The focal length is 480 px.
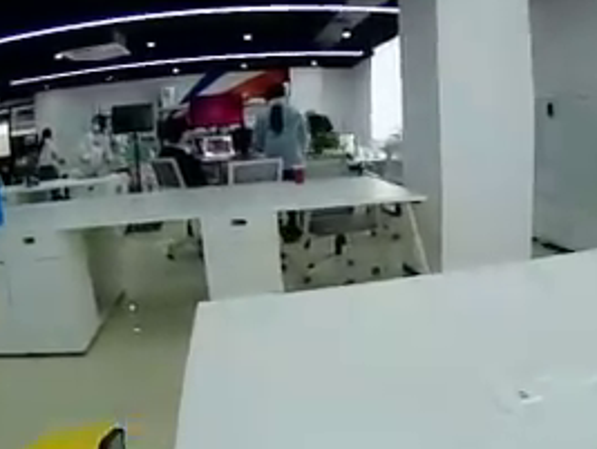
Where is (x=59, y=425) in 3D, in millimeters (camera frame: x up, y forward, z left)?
(-857, 1744, 1076)

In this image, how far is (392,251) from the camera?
4.063 metres

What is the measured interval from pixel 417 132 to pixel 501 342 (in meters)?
2.489

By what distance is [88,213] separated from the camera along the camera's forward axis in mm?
2720

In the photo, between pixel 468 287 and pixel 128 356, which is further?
pixel 128 356

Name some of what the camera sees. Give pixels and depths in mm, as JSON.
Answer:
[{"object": "table", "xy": [381, 389], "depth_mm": 670}, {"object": "white pillar", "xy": [466, 86], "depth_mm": 2688}]

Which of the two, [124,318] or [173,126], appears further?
[173,126]

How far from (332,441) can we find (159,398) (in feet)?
5.501

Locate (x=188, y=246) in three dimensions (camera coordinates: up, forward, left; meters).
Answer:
(-0.231, 4.825, 1.142)

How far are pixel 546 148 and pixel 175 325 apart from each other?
10.266 feet

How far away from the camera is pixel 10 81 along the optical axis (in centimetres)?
524.4

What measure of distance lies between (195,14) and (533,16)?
11.561 feet

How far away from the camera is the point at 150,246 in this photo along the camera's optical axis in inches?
195.42

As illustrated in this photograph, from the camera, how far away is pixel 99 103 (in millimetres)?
5596

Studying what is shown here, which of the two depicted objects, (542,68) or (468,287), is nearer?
(468,287)

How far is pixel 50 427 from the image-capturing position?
67.61 inches

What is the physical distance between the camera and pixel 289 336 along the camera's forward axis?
2.914ft

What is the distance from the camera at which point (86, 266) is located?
2.642m
